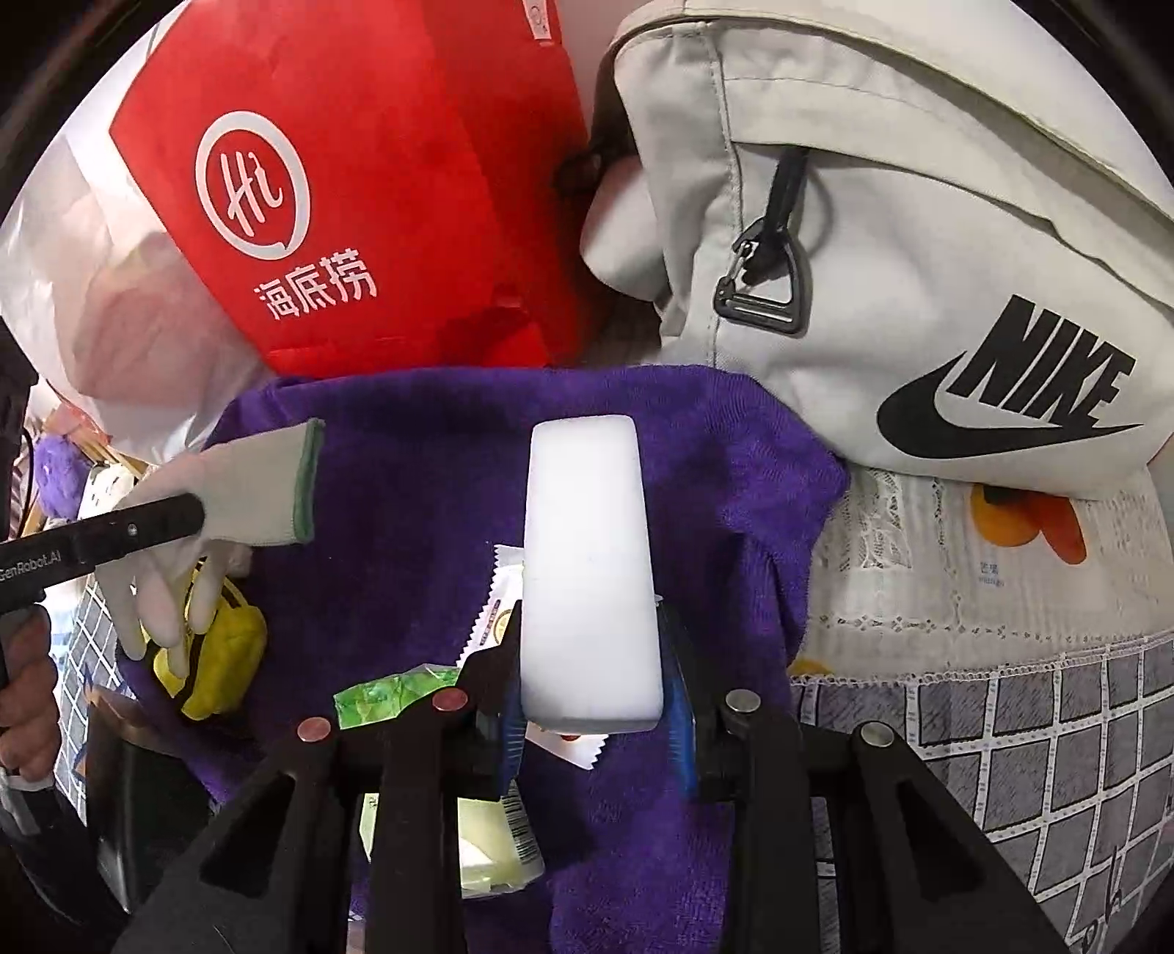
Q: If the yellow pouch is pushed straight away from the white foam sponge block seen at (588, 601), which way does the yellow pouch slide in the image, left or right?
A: left
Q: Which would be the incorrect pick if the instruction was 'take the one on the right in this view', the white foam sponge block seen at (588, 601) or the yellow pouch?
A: the yellow pouch
